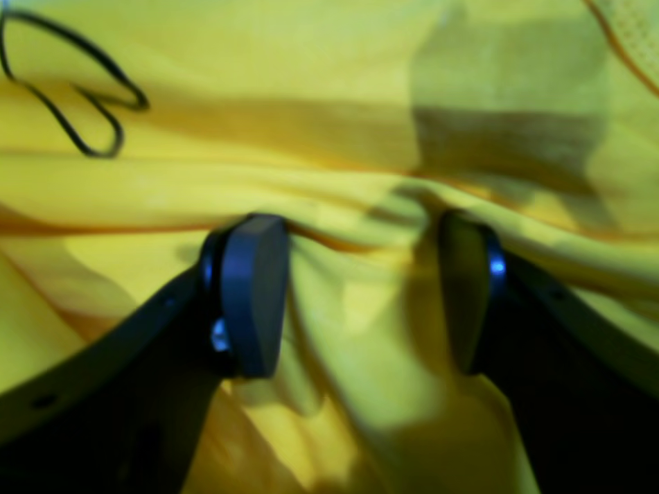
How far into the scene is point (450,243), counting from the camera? 10.0 centimeters
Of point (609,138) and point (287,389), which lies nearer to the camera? point (609,138)
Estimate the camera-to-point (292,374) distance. 11.3 centimeters
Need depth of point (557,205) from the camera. 10.2 centimeters
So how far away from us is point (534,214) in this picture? 10.2 centimeters
